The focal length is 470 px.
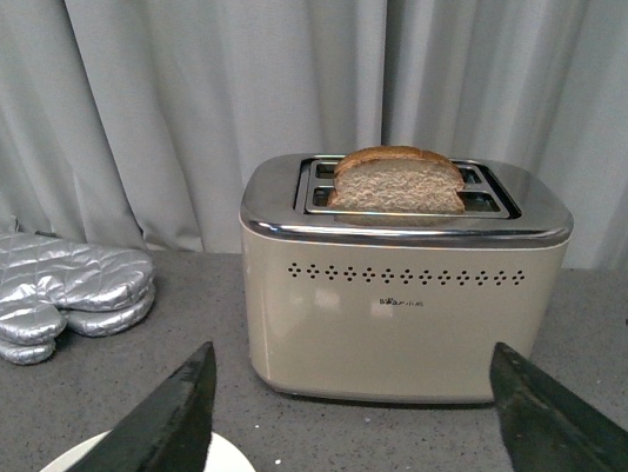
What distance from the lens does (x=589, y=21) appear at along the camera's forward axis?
52.6 cm

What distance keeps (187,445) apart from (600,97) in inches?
23.76

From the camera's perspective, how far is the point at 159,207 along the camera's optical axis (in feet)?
1.95

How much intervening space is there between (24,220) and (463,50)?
1.999 feet

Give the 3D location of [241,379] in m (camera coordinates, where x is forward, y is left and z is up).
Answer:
(0.436, 0.068, -0.135)

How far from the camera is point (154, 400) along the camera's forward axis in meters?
0.08

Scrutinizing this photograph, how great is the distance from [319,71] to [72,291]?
35.5 centimetres

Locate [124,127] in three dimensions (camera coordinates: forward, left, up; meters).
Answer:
(0.530, 0.216, 0.123)

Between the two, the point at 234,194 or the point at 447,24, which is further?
the point at 234,194

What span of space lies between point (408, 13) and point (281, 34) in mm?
134

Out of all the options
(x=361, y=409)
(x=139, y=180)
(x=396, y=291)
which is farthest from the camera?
(x=139, y=180)

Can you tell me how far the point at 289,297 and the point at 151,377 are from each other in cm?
18.4

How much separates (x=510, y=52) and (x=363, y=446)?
16.87 inches

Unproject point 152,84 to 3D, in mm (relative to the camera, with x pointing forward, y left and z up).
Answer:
(527, 182, 171)

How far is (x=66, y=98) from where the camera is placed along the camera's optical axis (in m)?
0.52

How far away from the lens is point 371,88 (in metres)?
0.51

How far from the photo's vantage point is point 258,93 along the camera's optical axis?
0.51 metres

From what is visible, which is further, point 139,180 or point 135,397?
point 139,180

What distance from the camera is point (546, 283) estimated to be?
347 mm

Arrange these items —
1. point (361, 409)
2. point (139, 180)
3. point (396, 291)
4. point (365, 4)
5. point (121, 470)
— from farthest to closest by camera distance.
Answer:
point (139, 180)
point (365, 4)
point (361, 409)
point (396, 291)
point (121, 470)

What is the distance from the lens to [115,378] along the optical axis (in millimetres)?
436

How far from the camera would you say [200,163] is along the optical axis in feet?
1.97

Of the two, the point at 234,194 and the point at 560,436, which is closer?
the point at 560,436
